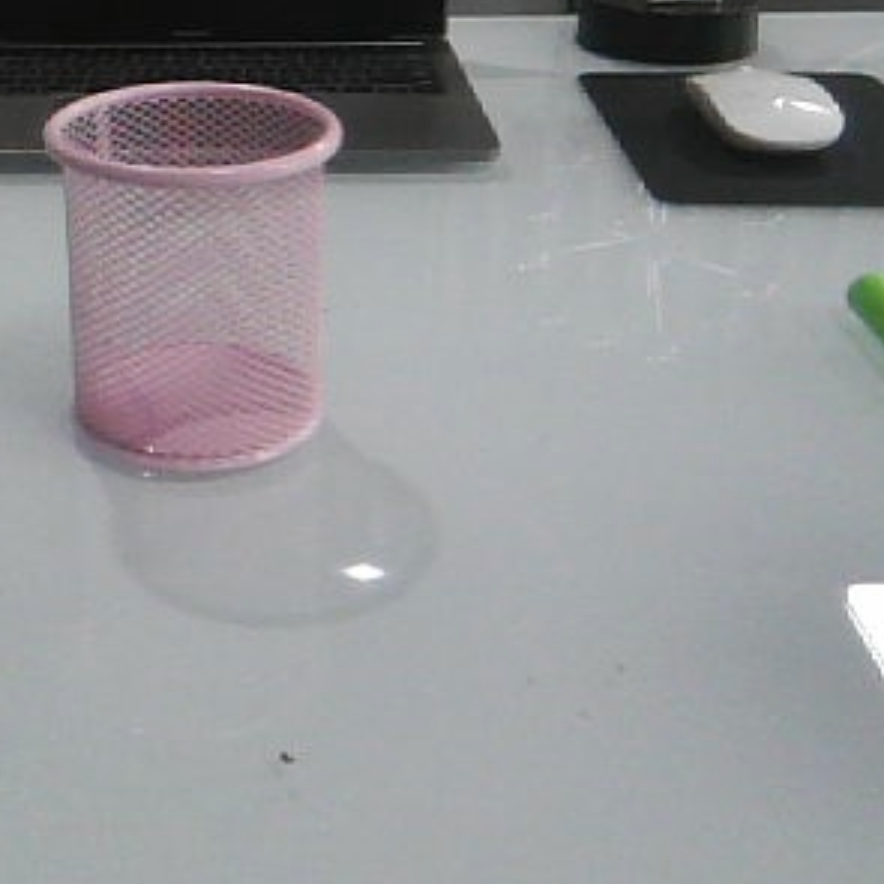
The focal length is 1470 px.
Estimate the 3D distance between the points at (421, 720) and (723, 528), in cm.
12.6
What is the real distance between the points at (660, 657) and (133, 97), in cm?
23.7
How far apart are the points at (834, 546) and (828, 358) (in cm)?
12.7
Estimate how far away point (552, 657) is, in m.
0.37
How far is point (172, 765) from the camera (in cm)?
34.0
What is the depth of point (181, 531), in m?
0.43
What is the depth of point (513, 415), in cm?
48.7
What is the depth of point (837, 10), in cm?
103.6
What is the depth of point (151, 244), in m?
0.42
